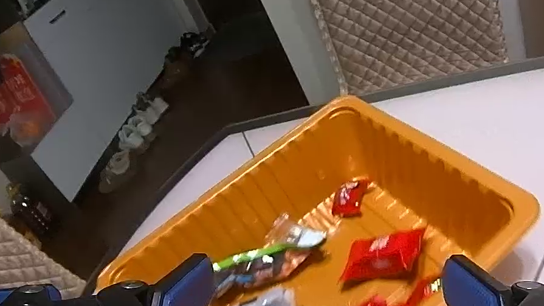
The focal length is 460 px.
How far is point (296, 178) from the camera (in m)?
0.393
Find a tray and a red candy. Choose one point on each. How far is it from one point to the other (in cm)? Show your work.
Tray: pixel (473, 213), depth: about 29.6 cm
Red candy: pixel (382, 257), depth: about 30.8 cm
Gap across the image: about 6.8 cm
Depth gap = 30.8 - 29.6 = 1.2 cm
Distance = sqrt(gap across the image^2 + depth gap^2) = sqrt(6.8^2 + 1.2^2) = 6.9 cm
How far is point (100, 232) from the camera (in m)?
1.850
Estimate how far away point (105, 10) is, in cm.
227.8
